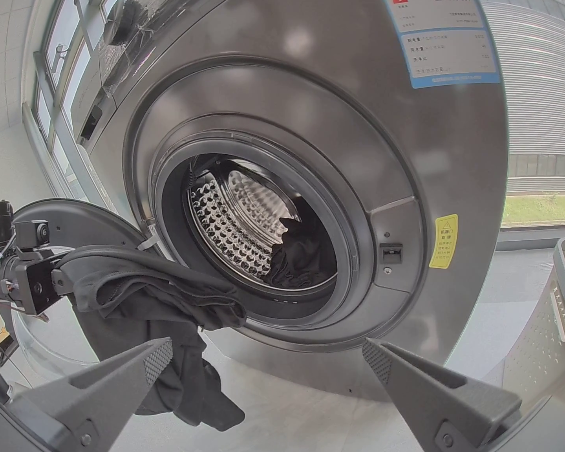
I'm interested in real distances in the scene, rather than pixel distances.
Q1. Give me the direct distance from the point at (351, 147) to the point at (183, 123).
A1. 17.4 cm

Q2. I need to know which of the point at (336, 332) and the point at (183, 123) is farther from the camera.
A2. The point at (336, 332)

Q3. Distance of the point at (408, 75) from the lens?
A3. 10.3 cm

Q4. Please verify whether the lens is less than 10 cm from the point at (193, 123). True or false?
A4. False

Q5. Identify the one closer to the camera: the point at (324, 63) or the point at (351, 147).
A5. The point at (324, 63)

Q6. How much distance separates the camera from the point at (363, 118)?
A6. 13.2 cm

Q7. Find the distance between the point at (193, 123) and the point at (336, 332).
A7. 33.2 cm

